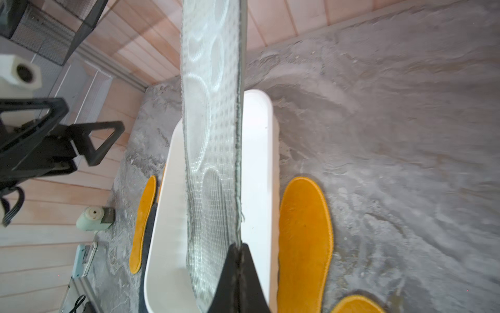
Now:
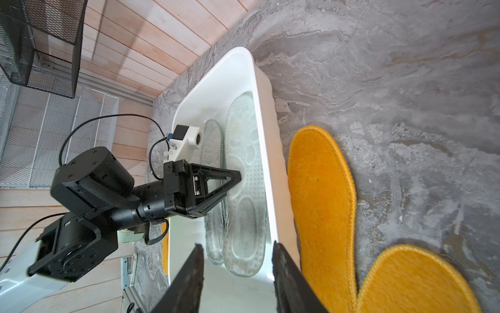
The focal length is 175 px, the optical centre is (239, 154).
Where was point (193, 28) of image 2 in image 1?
hidden
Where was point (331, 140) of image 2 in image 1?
[321, 196]
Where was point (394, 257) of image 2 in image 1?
[352, 303]
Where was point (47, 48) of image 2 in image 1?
[42, 3]
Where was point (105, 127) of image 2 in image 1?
[90, 103]
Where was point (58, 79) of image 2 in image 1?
[49, 40]
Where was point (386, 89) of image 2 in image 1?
[370, 170]
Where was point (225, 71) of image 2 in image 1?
hidden
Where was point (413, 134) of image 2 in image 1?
[382, 212]
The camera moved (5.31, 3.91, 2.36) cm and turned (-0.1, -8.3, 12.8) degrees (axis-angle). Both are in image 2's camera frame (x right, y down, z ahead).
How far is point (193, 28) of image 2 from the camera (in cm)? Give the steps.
Same point in image 1: hidden, so can't triangulate
Estimated depth ≈ 47.7 cm
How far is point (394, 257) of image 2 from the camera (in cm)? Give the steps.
Same point in image 1: (352, 303)
Lens distortion: small, but non-square pixels can throw off triangulation
Estimated depth ≈ 15.5 cm
